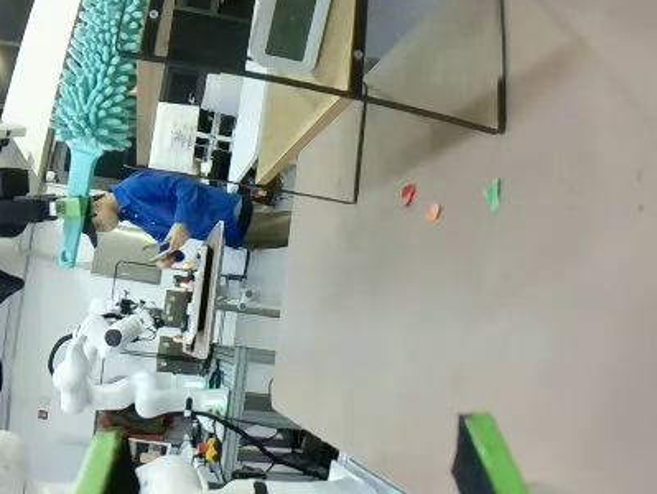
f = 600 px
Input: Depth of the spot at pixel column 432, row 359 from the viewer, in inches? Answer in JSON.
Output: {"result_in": 24.4}
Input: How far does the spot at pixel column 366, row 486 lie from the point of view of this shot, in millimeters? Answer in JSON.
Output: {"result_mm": 1017}
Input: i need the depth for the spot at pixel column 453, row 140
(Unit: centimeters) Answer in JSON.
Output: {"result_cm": 64.5}
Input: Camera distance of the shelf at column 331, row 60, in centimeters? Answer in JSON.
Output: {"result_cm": 55.4}
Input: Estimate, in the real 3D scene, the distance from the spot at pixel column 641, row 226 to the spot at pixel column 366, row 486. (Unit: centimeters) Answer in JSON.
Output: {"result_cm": 80.2}
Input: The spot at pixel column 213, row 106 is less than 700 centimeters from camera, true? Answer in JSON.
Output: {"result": true}
